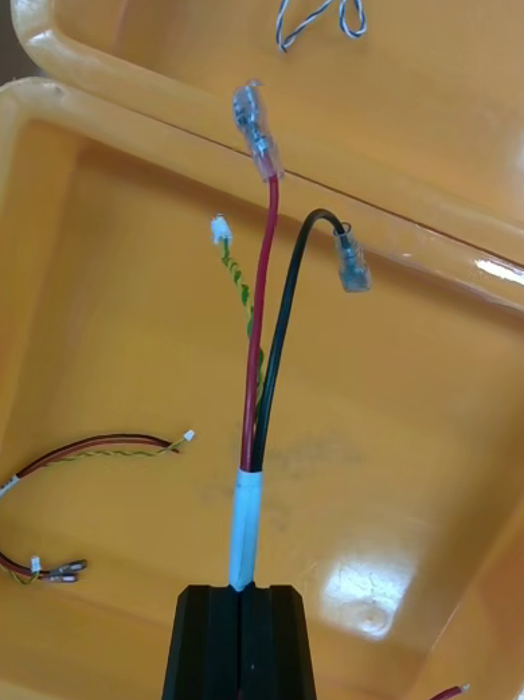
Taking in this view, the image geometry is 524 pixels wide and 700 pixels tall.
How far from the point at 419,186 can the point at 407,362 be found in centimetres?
11.3

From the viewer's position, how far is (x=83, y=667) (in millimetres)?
303

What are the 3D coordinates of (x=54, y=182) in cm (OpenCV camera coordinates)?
(-9.9, -8.1, 24.8)

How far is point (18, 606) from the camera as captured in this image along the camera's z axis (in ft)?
1.048

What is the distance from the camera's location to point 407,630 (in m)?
0.348

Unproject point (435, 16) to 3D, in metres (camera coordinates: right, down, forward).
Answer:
(0.080, -0.154, 0.244)

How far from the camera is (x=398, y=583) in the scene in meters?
0.337

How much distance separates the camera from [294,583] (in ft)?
1.106

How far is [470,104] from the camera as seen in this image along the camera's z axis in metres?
0.255

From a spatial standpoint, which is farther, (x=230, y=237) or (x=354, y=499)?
(x=354, y=499)

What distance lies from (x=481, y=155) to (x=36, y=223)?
21.9 centimetres

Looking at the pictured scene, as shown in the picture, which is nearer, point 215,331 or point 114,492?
point 215,331

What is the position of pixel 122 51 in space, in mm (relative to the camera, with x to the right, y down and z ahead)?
(-66, -142, 246)

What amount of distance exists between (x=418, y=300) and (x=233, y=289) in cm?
9.8

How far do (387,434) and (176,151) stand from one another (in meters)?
0.194

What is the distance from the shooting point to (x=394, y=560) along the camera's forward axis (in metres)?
0.332

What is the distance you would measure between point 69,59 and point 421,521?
0.300m

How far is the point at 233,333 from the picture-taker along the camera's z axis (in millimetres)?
288

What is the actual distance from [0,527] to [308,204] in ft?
0.892

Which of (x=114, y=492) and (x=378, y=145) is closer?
(x=378, y=145)

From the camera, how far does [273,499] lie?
0.318 metres

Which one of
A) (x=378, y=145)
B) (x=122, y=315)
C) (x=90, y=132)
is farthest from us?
(x=122, y=315)

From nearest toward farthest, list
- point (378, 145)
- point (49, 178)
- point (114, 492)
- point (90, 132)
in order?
point (90, 132), point (49, 178), point (378, 145), point (114, 492)
